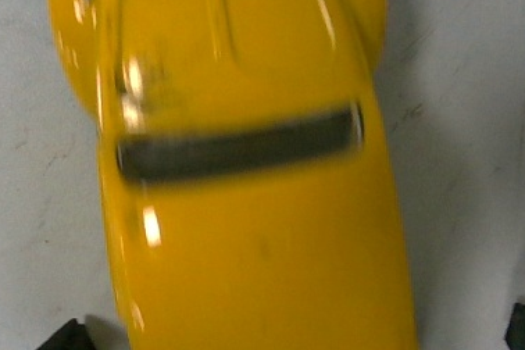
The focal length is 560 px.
pre-approach gripper alignment for the little glossy yellow beetle toy at <218, 14> (cm): 1 left, then 6 up
